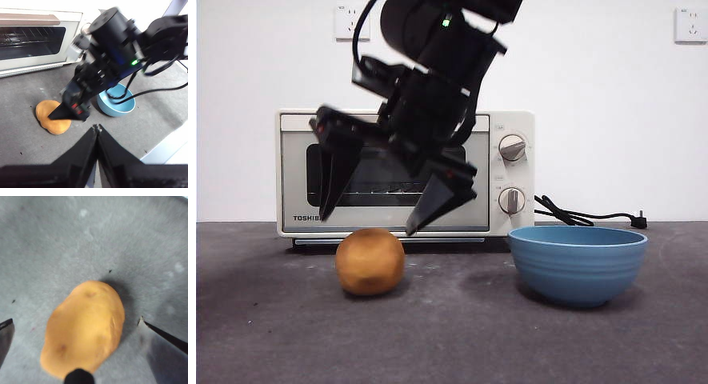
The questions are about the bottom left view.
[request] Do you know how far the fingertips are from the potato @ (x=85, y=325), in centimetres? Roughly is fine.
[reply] 1
